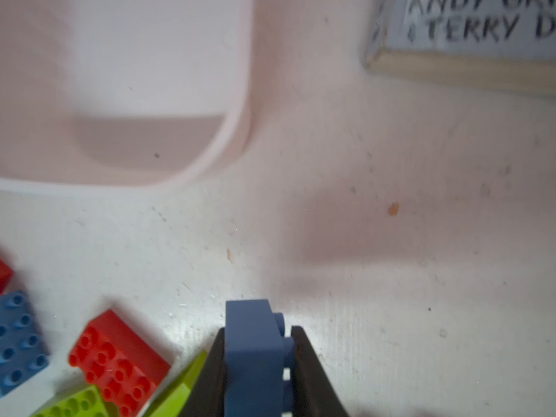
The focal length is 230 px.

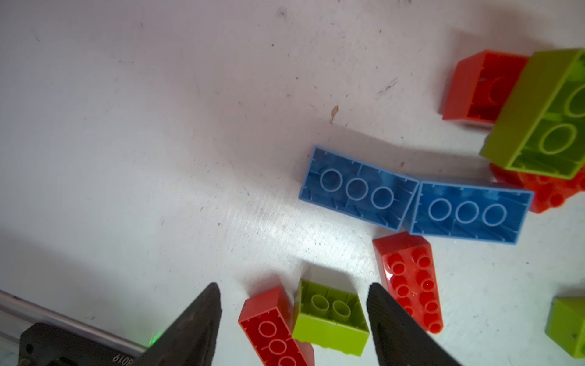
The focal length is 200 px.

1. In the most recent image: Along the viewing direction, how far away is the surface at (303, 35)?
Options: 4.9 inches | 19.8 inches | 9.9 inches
4.9 inches
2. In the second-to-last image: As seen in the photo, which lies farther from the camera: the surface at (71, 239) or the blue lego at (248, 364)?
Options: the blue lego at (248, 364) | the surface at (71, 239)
the surface at (71, 239)
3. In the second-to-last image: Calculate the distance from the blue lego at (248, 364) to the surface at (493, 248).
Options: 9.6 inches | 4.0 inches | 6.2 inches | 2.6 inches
6.2 inches
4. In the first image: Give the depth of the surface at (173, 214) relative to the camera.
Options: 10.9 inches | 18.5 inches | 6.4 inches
6.4 inches
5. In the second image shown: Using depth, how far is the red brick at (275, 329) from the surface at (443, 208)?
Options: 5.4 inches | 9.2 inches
5.4 inches
